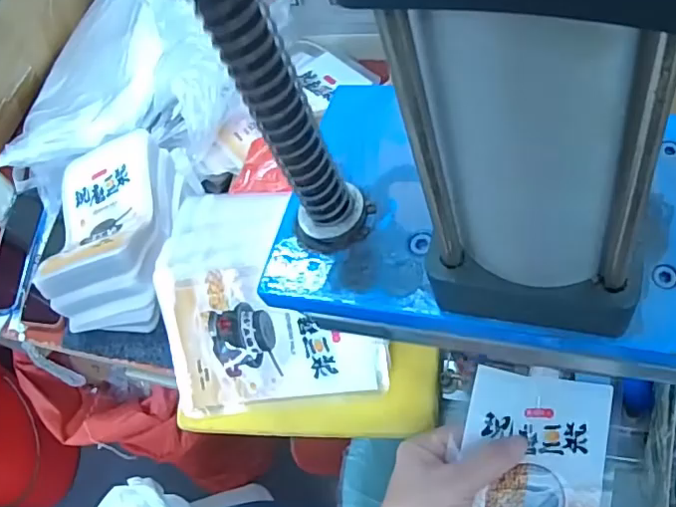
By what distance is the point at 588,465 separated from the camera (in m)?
0.336

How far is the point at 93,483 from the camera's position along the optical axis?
4.328ft

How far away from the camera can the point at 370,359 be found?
1.431 ft

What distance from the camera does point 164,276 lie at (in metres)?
0.456

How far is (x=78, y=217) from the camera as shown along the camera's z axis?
576 millimetres

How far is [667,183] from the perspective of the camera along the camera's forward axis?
0.232m

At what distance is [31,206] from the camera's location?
71.9 cm

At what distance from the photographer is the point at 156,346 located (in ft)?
1.796

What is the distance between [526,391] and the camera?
37.1 centimetres
